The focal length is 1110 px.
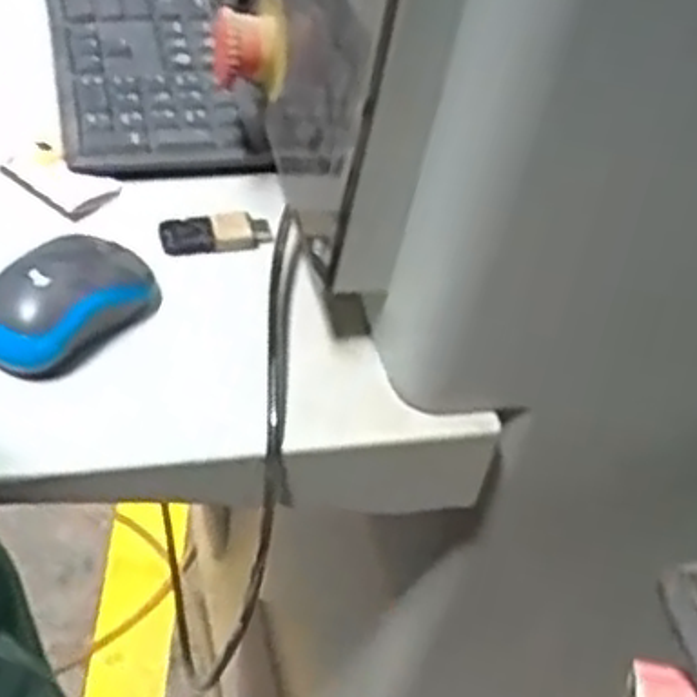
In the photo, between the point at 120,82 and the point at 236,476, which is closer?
the point at 236,476

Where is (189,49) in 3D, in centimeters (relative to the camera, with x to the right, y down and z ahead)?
(-9.9, -18.7, 67.8)

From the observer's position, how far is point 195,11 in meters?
0.716

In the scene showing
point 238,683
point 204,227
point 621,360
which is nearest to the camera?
point 621,360

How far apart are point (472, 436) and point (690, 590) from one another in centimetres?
11.0

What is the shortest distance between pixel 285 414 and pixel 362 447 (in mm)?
39

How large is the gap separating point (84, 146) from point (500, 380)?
262mm

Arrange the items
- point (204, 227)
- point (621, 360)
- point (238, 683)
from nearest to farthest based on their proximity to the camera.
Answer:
point (621, 360)
point (204, 227)
point (238, 683)

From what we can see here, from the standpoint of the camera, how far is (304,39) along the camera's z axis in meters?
0.561

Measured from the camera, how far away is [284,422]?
50.8 centimetres

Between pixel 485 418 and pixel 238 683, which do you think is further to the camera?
pixel 238 683

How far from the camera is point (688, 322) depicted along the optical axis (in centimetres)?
47.2

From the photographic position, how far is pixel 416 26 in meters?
0.541

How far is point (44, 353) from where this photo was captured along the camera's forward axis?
0.501 m

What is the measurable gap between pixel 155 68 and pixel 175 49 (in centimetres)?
2.6

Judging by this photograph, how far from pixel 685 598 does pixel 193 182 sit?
318 millimetres

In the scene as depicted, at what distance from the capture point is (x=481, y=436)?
539 millimetres

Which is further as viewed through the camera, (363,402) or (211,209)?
(211,209)

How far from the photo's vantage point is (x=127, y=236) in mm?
587

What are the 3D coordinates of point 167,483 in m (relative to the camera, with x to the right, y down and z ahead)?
(-0.081, 0.060, 0.499)

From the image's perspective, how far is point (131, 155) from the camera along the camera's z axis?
23.95 inches

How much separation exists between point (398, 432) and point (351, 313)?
2.74 inches

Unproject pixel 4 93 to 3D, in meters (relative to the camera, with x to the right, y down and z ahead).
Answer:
(-0.208, -0.154, 0.646)
